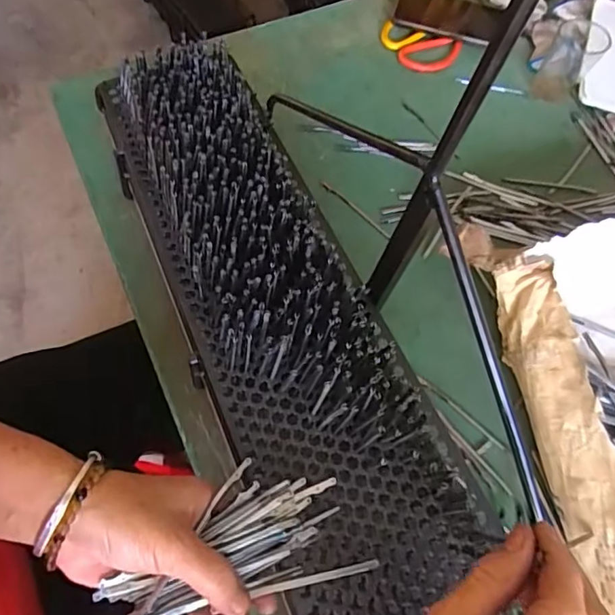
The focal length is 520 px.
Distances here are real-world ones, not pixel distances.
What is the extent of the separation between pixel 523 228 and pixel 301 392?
338 millimetres

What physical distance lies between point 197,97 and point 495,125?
0.378m

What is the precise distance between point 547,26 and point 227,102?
20.49 inches

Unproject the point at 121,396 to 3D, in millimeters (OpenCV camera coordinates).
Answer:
(-183, 85, 507)

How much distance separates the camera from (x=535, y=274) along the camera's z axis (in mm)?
484

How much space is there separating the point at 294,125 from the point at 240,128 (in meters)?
0.190

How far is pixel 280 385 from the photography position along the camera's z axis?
1.264ft

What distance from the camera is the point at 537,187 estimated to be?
595 millimetres

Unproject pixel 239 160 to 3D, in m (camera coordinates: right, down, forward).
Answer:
(-0.056, -0.122, 0.412)

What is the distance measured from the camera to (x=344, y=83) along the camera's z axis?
2.201 ft

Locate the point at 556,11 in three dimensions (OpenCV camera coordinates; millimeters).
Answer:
(343, -411, 701)

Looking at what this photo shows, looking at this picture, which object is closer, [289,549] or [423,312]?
[289,549]

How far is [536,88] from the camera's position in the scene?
0.676 metres

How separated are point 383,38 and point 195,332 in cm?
51.6

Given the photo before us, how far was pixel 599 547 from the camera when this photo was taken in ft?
1.355

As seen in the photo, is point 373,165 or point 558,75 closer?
point 373,165

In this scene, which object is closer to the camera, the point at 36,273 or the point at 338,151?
the point at 338,151

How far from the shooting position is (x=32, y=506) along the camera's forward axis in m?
0.290

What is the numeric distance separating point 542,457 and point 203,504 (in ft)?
0.931

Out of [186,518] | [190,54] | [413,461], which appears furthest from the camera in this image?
[190,54]

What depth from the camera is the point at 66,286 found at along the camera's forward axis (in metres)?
1.153

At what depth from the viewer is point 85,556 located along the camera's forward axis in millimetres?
291

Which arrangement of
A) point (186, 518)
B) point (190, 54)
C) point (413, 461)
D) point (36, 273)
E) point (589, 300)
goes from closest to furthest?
1. point (186, 518)
2. point (413, 461)
3. point (190, 54)
4. point (589, 300)
5. point (36, 273)
